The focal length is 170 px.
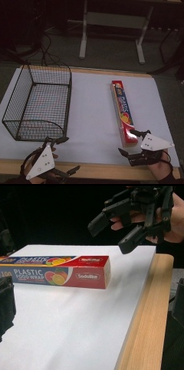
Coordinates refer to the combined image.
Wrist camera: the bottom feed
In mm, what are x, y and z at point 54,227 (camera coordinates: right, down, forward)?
(-285, -375, 1223)

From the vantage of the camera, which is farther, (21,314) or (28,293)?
(28,293)

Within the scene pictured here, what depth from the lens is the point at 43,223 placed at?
4.049 ft

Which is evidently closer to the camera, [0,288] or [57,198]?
[0,288]

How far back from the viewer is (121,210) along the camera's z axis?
11.59 inches

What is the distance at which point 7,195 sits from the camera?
1.224 m

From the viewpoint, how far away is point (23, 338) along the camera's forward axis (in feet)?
0.857

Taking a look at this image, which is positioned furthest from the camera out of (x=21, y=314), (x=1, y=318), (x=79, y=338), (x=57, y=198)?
(x=57, y=198)

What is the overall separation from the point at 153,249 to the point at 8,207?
4.051ft

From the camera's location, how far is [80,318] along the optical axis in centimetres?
28.6

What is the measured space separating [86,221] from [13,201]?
0.610m

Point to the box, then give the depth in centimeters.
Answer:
(49, 273), 37.1 centimeters

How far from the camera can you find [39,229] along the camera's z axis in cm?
127.3

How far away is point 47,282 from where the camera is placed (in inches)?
15.33

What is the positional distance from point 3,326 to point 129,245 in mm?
197

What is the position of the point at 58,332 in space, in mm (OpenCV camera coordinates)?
(-54, 87, 265)

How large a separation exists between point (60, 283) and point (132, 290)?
0.157 m

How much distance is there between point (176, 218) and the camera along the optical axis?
0.950 ft
